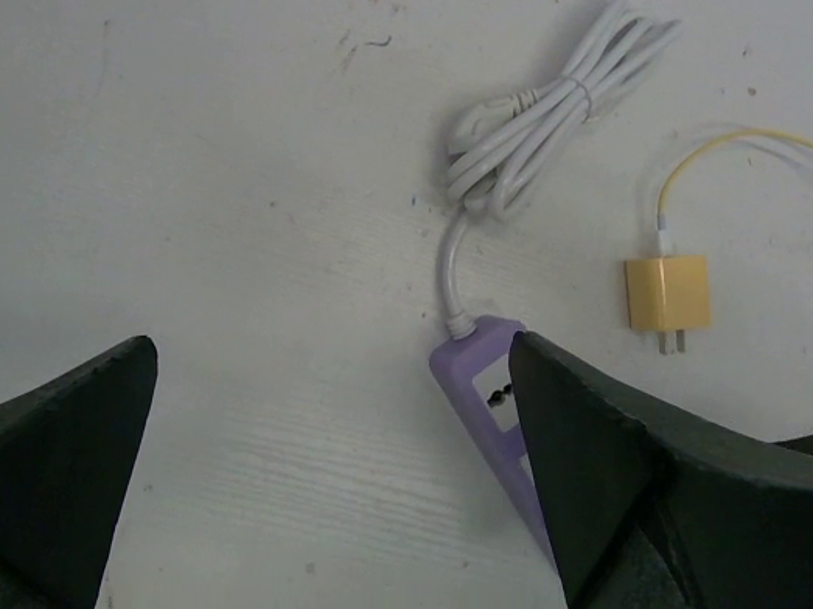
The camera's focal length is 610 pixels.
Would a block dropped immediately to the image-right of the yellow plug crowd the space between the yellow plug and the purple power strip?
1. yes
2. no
2
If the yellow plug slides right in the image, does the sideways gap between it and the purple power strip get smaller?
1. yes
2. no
2
